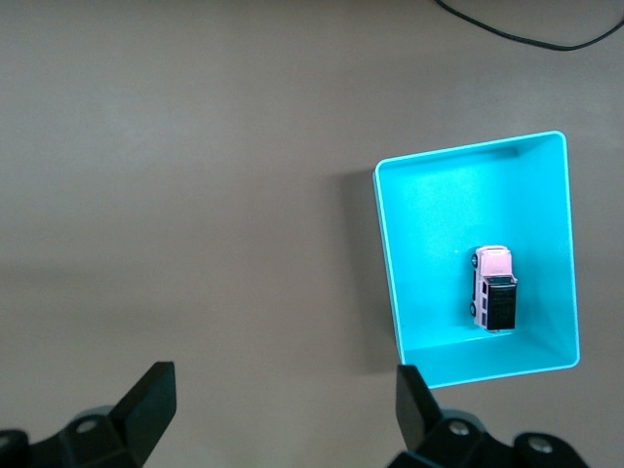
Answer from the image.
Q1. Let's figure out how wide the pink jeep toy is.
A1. Around 5.7 centimetres.

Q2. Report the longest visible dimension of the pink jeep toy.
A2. Around 12.1 centimetres.

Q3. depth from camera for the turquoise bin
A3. Around 56.3 centimetres.

